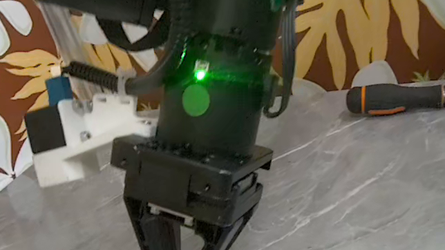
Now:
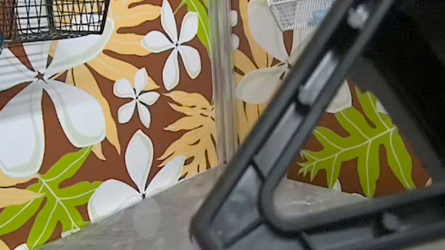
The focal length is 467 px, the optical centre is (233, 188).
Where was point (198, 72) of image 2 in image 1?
[30, 26]
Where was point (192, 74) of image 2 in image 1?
[23, 30]
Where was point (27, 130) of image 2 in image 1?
out of view
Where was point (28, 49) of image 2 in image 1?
out of view
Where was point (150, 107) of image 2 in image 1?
out of view
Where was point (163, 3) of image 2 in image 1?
out of view
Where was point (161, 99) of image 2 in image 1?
out of view
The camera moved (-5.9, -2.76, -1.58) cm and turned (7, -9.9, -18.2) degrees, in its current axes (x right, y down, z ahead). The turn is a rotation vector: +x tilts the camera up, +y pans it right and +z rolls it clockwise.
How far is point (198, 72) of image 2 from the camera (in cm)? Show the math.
In image 1: (30, 26)
Lens distortion: small, but non-square pixels can throw off triangulation
Depth ≈ 91.7 cm
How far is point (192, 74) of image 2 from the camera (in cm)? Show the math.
In image 1: (23, 30)
Lens distortion: small, but non-square pixels can throw off triangulation
Depth ≈ 90.4 cm
